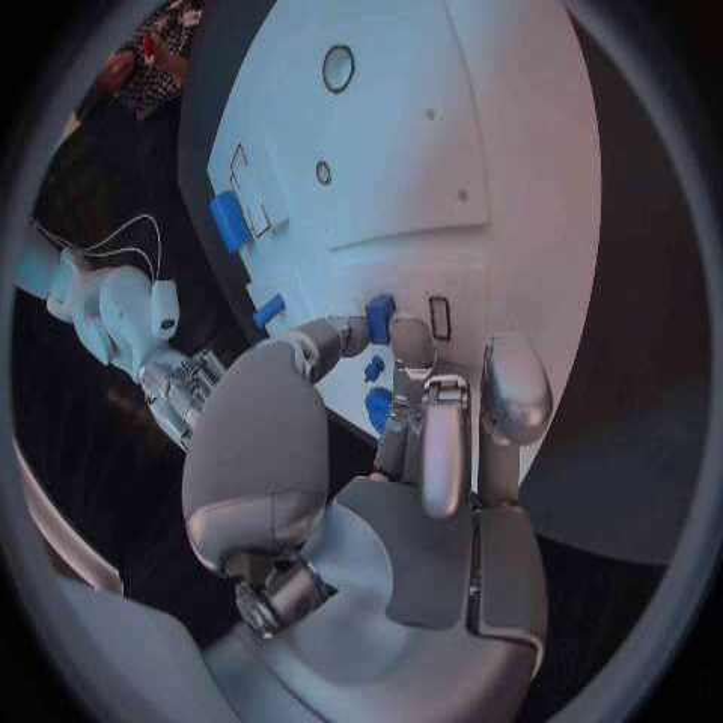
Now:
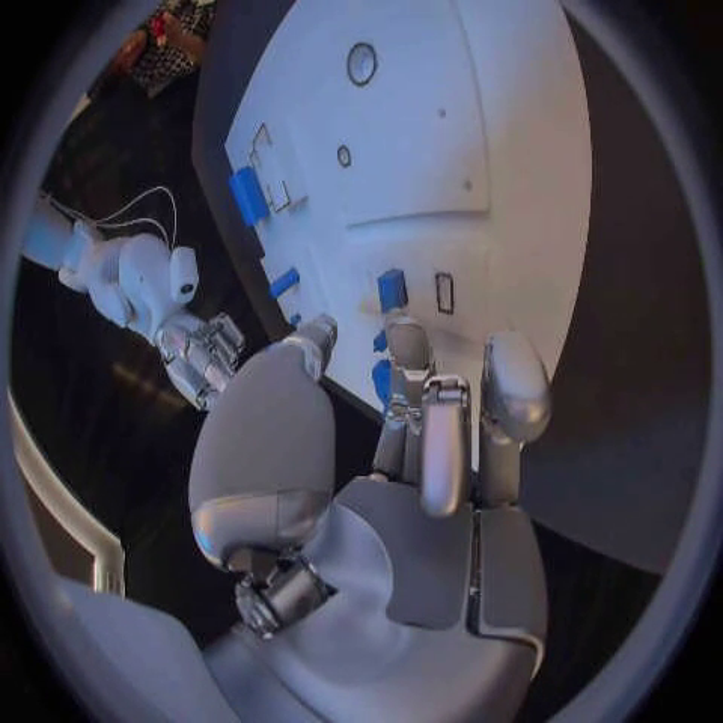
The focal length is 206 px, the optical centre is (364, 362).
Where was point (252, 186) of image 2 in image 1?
[233, 210]
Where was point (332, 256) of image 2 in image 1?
[317, 282]
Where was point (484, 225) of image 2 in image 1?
[482, 240]
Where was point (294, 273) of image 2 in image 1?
[279, 300]
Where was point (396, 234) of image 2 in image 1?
[384, 255]
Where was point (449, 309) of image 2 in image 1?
[445, 335]
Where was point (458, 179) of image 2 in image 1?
[452, 190]
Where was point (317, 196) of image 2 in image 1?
[298, 218]
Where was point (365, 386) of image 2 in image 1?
[358, 415]
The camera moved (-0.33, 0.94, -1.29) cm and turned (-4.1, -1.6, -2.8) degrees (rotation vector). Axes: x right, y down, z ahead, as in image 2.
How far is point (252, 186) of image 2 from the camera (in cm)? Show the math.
Match in image 1: (233, 210)
Lens distortion: too large to triangulate
Depth by eye: about 18.3 cm
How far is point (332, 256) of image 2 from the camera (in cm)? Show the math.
Match in image 1: (317, 282)
Lens distortion: too large to triangulate
Depth by eye: about 18.3 cm
